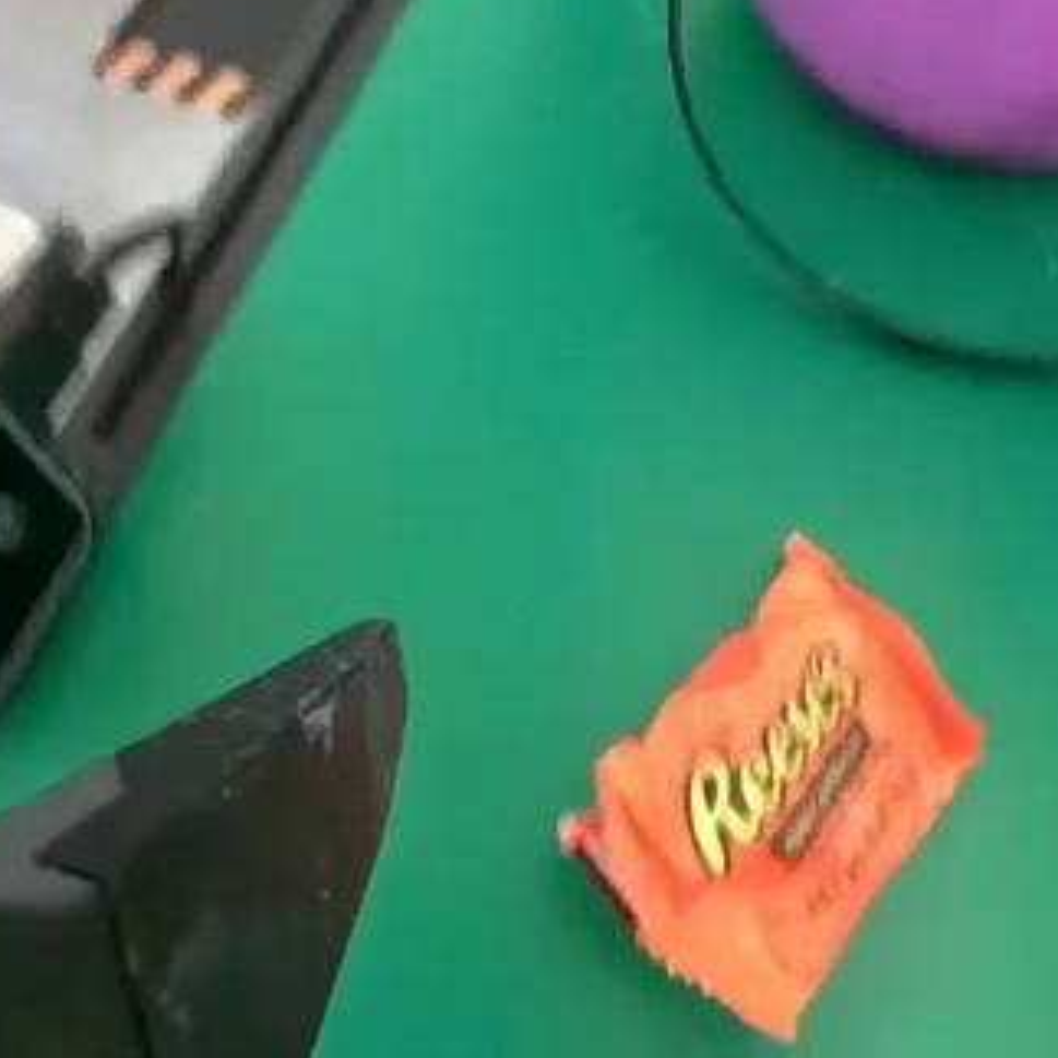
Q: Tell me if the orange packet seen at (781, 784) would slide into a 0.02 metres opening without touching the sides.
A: no
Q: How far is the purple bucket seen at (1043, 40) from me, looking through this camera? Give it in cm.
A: 22.1 centimetres
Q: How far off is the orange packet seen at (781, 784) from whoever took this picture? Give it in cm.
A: 17.9 centimetres
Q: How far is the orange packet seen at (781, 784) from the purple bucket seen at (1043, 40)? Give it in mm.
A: 162 millimetres
